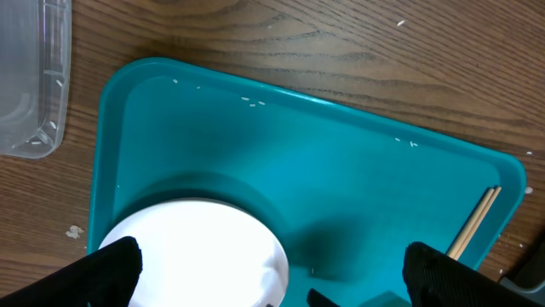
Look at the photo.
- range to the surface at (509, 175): 11.1 in
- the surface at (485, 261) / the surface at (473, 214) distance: 3.2 in
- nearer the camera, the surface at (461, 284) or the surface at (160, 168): The surface at (461, 284)
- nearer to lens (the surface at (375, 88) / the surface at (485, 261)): The surface at (375, 88)
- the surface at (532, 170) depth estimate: 11.5 in
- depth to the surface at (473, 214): 11.9 in
